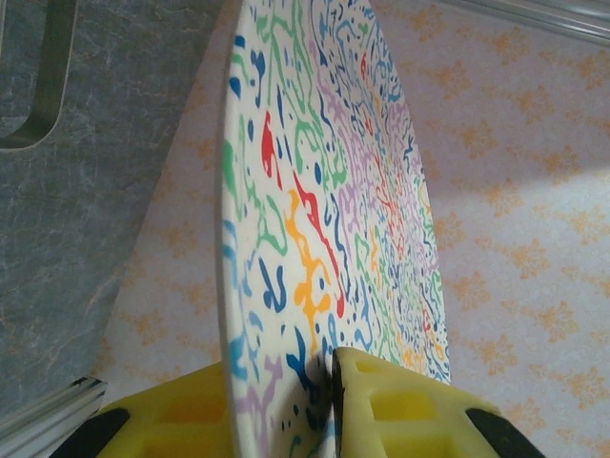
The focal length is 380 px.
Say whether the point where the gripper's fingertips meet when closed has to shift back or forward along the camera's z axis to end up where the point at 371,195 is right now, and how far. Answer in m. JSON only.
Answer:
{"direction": "forward", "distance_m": 0.065}

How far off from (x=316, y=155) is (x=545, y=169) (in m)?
0.550

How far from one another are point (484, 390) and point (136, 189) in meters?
0.548

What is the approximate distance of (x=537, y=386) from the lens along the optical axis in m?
0.520

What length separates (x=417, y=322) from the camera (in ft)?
0.680

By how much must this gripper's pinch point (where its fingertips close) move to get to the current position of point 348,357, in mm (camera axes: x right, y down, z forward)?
(10, -6, -10)

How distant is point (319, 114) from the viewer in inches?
4.62

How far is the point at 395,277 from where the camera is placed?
0.570ft

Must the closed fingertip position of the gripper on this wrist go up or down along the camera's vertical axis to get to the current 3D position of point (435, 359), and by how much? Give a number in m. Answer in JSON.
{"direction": "down", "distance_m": 0.045}

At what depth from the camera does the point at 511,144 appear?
538 mm

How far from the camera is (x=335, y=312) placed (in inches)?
4.06

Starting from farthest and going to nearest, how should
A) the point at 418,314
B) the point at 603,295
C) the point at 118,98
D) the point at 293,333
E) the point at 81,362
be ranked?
the point at 603,295
the point at 81,362
the point at 118,98
the point at 418,314
the point at 293,333

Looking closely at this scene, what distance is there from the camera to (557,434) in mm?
515

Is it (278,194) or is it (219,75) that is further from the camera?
(219,75)

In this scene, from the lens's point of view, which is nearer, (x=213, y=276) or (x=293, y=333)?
(x=293, y=333)

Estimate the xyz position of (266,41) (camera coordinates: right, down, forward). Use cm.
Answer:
(-0.7, -4.1, 8.2)

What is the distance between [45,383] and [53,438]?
0.395 feet

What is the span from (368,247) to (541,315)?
508 millimetres

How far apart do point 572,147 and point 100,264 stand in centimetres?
65.4

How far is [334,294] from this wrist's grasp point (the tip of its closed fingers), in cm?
2.2

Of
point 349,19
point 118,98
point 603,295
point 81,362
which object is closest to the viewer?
point 349,19

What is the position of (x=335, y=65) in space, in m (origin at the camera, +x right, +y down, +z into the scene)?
(0.013, -0.063, 0.142)

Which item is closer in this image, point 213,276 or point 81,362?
point 81,362

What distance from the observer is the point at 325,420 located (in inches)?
3.41

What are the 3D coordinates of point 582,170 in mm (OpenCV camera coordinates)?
(401, -84, 526)

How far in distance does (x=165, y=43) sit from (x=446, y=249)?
0.454m

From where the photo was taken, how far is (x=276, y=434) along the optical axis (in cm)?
6.6
